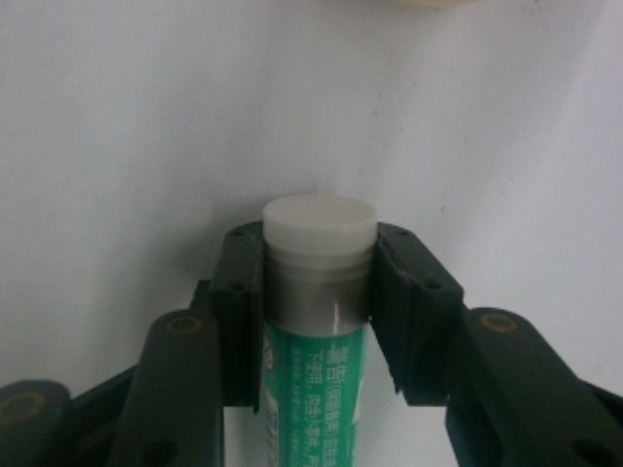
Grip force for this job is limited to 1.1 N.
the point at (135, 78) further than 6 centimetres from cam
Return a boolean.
True
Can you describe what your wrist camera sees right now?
I see my two dark gripper fingers closed around a green tube-shaped item with a whitish cap and pale printed writing on its side. Behind it is a plain, light grey surface with a few small dark specks. A bit of a pale object is just visible at the top edge.
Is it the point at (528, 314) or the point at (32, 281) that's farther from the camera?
The point at (528, 314)
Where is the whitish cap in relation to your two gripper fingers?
The whitish cap is between my two gripper fingers.
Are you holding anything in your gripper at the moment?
Yes, I have a green tube with a whitish cap between my fingers.
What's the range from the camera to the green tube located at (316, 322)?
7.8 centimetres
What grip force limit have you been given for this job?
1.1 N
